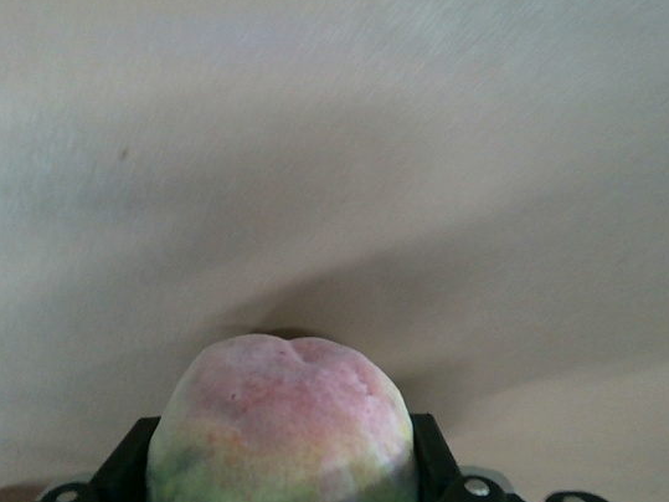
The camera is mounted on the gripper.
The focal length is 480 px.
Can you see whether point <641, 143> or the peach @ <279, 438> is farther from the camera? point <641, 143>
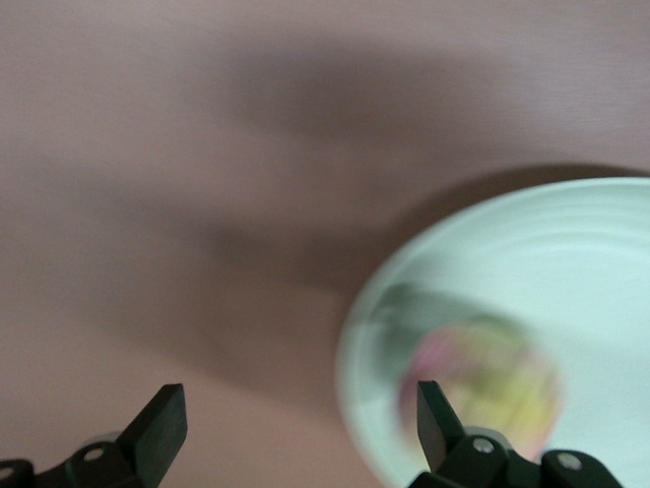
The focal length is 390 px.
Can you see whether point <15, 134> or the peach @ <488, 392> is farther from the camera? point <15, 134>
